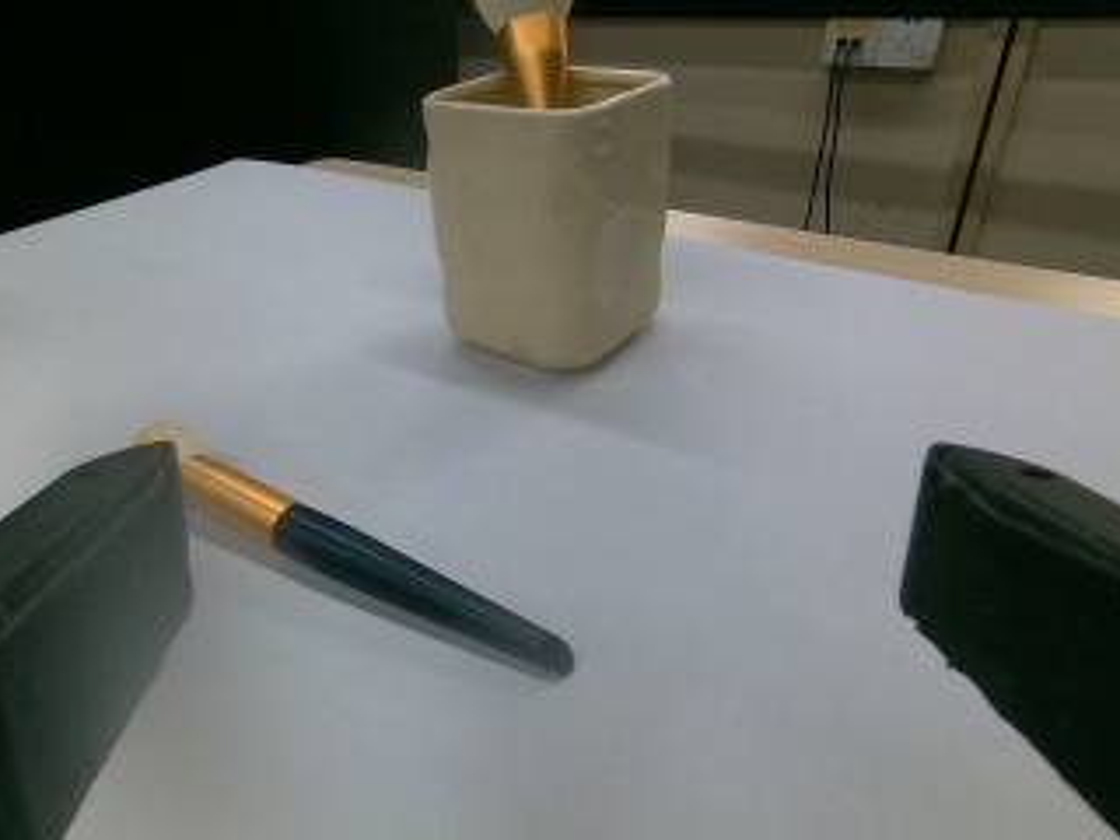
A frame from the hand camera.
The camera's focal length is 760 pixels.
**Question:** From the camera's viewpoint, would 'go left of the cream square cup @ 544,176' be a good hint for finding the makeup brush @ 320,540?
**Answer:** yes

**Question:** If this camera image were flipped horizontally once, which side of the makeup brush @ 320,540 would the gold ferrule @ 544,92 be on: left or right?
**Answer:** left

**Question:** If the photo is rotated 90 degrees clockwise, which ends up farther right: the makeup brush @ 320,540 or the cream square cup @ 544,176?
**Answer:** the cream square cup

